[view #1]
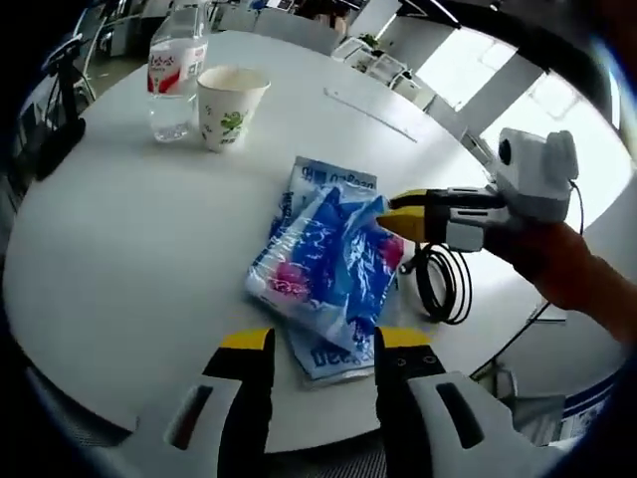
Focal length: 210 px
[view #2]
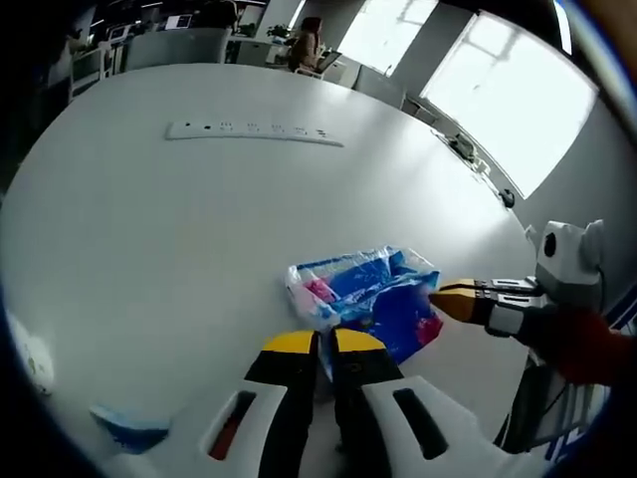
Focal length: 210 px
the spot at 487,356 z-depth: 19.9cm
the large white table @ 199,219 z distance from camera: 16.3cm
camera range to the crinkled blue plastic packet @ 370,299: 15.2cm
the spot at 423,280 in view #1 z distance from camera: 22.2cm
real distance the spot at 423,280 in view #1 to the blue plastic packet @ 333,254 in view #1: 12.7cm
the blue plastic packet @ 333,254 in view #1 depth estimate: 16.5cm
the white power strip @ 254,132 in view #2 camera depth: 27.5cm
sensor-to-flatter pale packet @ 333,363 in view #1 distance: 12.6cm
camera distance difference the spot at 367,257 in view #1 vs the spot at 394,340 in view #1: 9.0cm
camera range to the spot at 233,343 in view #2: 12.1cm
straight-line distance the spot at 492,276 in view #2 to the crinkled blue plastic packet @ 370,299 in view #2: 36.4cm
